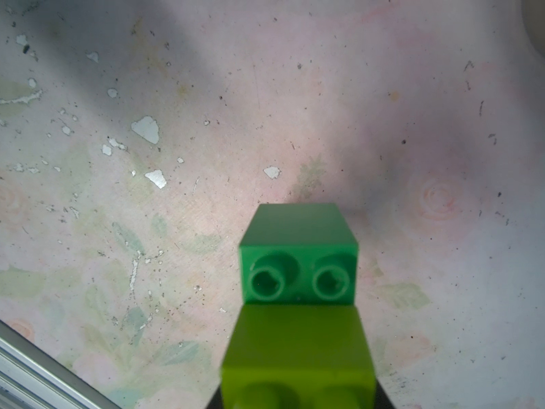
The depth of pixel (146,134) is 8in.
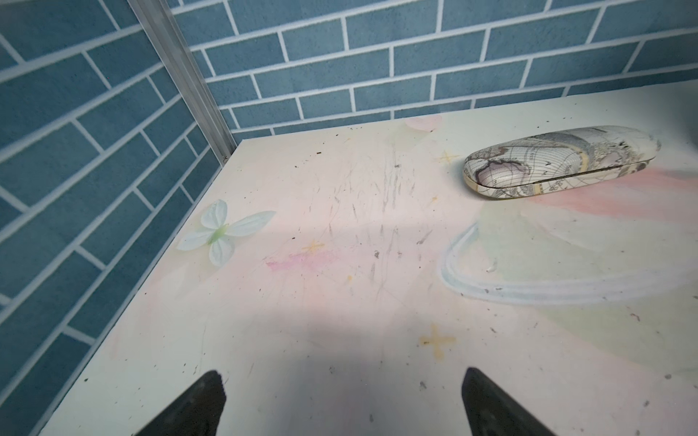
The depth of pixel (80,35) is 11in.
